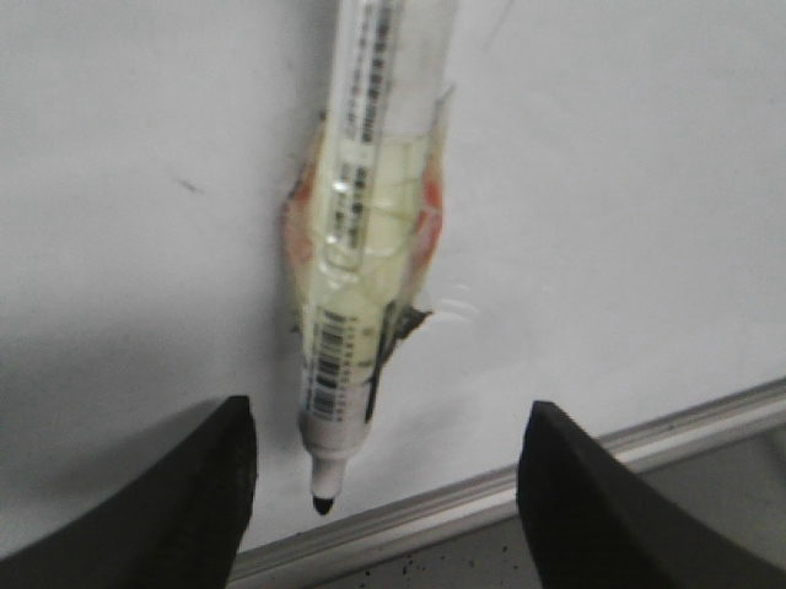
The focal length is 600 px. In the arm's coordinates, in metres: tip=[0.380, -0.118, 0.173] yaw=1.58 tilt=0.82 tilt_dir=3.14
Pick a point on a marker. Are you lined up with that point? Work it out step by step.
Marker: at (357, 244)
Where the gripper would land if it went straight down: (381, 477)
Offset right in the picture ≈ -0.008 m
Offset up in the picture ≈ 0.023 m
Picture right, in the arm's axes = (cos(yaw), sin(yaw)) = (cos(1.58), sin(1.58)) = (-0.009, 1.000)
Picture up, in the arm's axes = (-sin(yaw), cos(yaw)) = (-1.000, -0.009)
Move = offset right × picture right + offset up × picture up = -0.008 × (-0.009, 1.000) + 0.023 × (-1.000, -0.009) = (-0.023, -0.008) m
Goal = tip + move = (0.380, -0.118) + (-0.023, -0.008) = (0.357, -0.126) m
Length of the move = √((-0.023)² + (-0.008)²) = 0.024 m
Lined up (within 0.02 m)? 0.024 ≥ 0.02, so no
